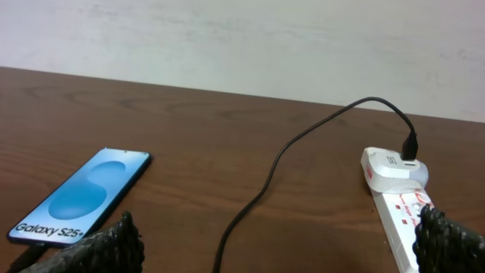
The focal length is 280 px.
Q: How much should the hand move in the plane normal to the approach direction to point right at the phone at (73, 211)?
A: Left 8.2 inches and down 4.6 inches
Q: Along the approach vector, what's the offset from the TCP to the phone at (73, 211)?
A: 6.3 inches
